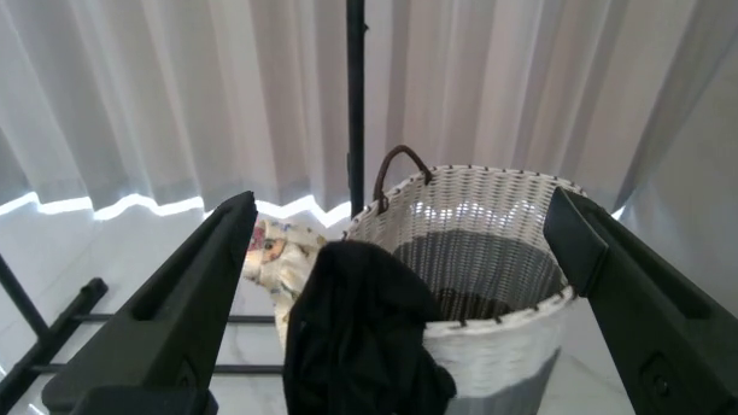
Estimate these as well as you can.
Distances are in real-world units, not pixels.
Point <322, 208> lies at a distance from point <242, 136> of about 0.305 meters.
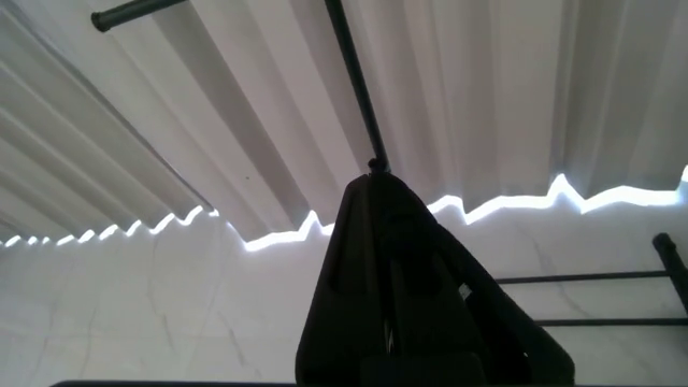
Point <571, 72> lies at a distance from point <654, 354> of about 0.806 meters.
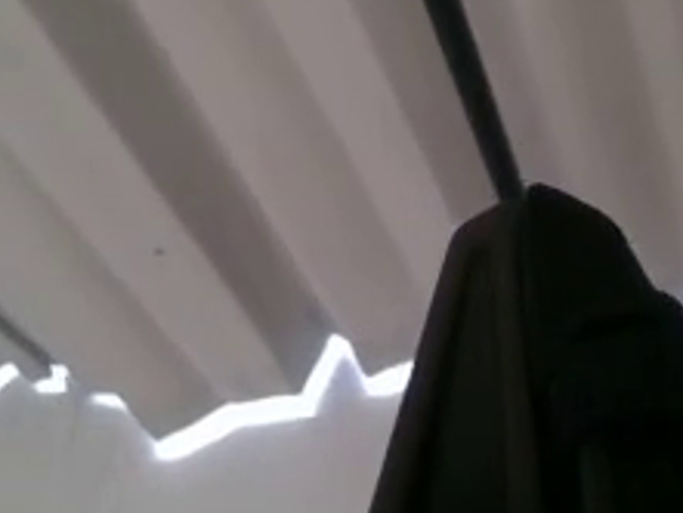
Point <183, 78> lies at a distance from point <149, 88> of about 0.052 meters.
